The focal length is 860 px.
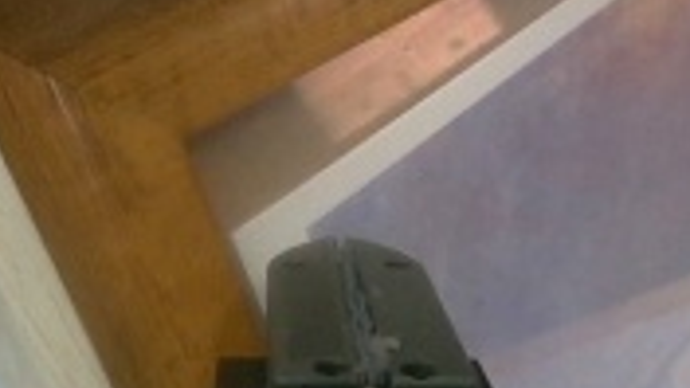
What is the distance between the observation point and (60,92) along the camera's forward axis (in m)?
0.094

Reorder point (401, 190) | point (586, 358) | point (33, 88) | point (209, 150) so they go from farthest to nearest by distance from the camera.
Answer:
point (586, 358)
point (401, 190)
point (209, 150)
point (33, 88)

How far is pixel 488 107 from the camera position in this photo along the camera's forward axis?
0.572ft

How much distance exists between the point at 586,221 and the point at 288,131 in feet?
0.292

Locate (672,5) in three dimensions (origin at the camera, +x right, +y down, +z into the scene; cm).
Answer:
(7.7, -4.4, 21.8)

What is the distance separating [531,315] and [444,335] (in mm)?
99

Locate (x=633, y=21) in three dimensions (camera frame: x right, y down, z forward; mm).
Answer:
(65, -39, 207)

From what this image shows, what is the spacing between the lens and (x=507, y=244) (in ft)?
0.579

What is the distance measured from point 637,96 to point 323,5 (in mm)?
102

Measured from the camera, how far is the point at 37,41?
89mm

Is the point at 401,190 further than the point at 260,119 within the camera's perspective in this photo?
Yes

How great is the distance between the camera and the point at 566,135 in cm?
19.0

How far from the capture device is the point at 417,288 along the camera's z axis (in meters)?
0.097

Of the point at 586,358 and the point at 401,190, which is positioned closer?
the point at 401,190

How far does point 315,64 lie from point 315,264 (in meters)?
0.040

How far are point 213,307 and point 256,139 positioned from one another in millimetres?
28

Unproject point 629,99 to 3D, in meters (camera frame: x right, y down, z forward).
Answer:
(0.064, -0.021, 0.206)

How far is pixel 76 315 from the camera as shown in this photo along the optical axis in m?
0.084

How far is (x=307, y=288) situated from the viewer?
0.097m

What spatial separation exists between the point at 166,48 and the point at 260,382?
44 millimetres

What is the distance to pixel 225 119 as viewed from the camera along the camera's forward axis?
119 mm

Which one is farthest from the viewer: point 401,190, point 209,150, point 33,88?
point 401,190
